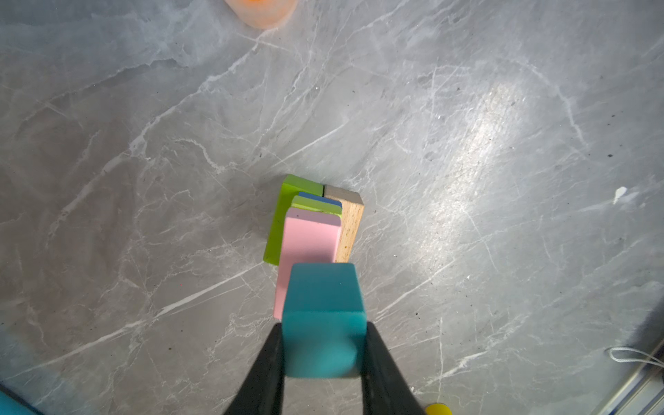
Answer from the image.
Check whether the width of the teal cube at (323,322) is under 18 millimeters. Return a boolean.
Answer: False
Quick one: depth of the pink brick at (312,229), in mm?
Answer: 119 millimeters.
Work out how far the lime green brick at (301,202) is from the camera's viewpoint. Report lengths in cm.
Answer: 13.6 centimeters.
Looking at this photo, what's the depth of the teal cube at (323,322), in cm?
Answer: 8.1 centimeters.
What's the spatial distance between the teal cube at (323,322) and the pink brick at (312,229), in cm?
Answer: 4.6 centimeters.
